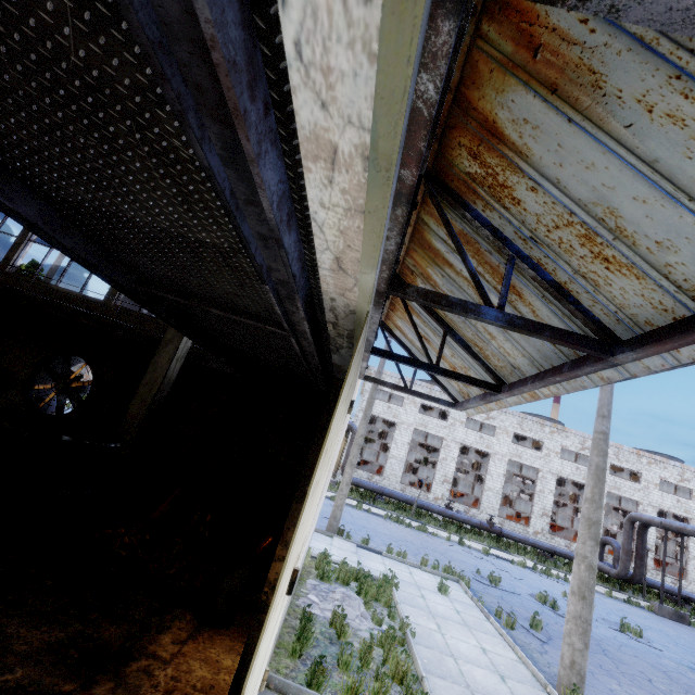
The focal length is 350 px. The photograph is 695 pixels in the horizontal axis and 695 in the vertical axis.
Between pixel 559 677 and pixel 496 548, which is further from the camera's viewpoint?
pixel 496 548

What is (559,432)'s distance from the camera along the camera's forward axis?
1289 inches

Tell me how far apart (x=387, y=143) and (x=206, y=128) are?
631mm

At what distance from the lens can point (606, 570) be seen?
24578 mm

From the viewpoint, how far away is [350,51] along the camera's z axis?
789 mm

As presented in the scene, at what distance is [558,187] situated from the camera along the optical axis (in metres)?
1.69

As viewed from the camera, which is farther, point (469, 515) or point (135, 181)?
point (469, 515)

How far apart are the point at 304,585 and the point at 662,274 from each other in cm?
962

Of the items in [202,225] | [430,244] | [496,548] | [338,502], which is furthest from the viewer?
[496,548]

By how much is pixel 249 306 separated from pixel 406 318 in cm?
196

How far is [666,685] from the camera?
9891 mm

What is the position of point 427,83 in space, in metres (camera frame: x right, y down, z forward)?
(0.20, -0.68, 0.89)

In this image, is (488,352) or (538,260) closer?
(538,260)

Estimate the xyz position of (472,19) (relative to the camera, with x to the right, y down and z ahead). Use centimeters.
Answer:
(54, -142, 150)

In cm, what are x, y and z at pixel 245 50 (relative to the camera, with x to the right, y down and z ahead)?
(-26, -77, 91)

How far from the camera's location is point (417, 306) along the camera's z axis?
3.86 m

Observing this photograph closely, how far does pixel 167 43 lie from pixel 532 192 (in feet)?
5.58

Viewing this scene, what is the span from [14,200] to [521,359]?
153 inches

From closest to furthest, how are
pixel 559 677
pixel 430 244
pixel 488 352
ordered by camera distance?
pixel 430 244, pixel 488 352, pixel 559 677

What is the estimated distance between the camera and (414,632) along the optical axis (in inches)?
303

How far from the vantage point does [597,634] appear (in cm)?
1253

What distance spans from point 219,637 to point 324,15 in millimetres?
6651

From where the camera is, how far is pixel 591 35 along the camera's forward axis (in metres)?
1.23
